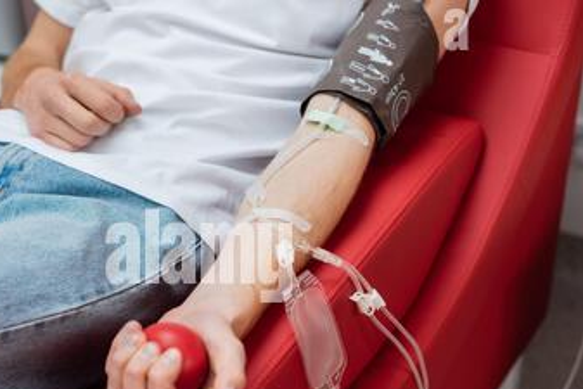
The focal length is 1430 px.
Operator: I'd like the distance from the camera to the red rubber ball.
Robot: 1024 mm
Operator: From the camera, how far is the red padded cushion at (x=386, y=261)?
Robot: 1161 mm
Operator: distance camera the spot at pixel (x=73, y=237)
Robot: 1168 mm
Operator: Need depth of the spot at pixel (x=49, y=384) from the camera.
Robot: 1173 mm
